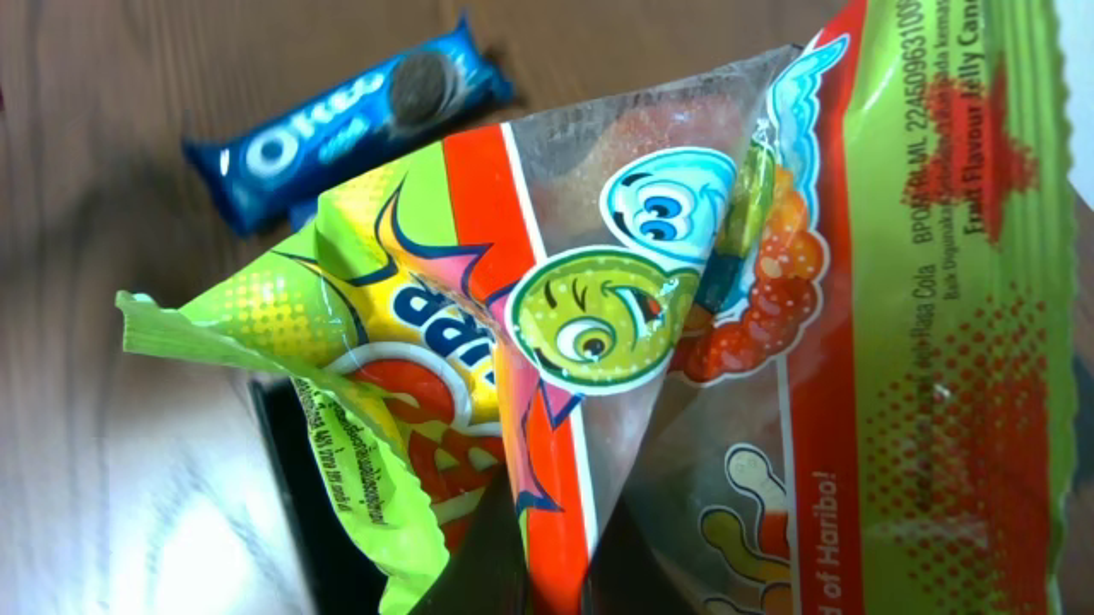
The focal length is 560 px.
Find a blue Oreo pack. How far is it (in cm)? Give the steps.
Location: (394, 108)
Edge pixels: (211, 190), (479, 54)
Apparent span = √((479 - 211)² + (190 - 54)²) = 301 px
Actual span ≈ 16.5 cm
Distance = focal length · actual span / apparent span = 560 · 16.5 / 301 = 30.7 cm
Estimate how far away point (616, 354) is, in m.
0.08
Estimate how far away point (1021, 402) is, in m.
0.07
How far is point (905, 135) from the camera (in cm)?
7.8
